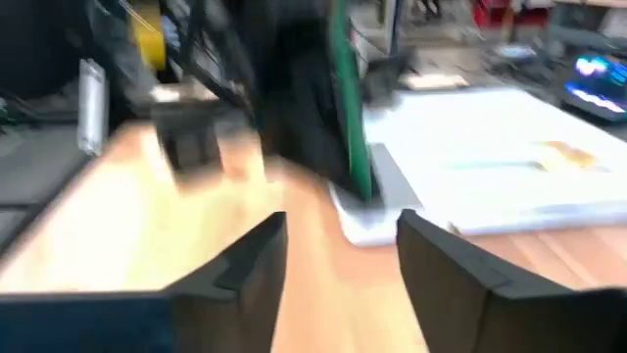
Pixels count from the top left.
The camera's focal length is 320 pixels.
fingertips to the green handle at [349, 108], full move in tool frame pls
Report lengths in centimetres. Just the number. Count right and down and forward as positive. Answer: (1.1, -2.6, 9.3)
